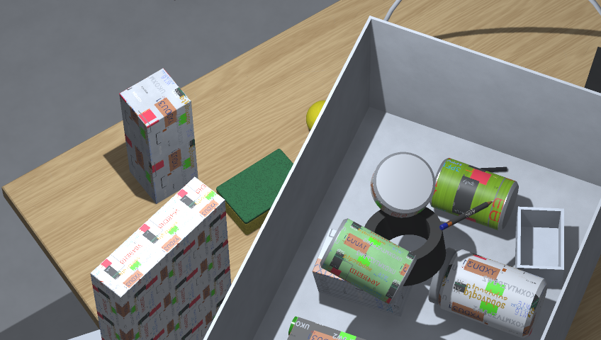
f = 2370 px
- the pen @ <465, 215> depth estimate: 10.5 feet
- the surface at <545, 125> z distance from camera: 10.9 feet
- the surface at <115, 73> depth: 14.6 feet
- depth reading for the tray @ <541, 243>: 11.0 feet
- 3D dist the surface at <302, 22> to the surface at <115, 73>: 3.1 feet
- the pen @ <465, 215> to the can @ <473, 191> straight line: 0.4 feet
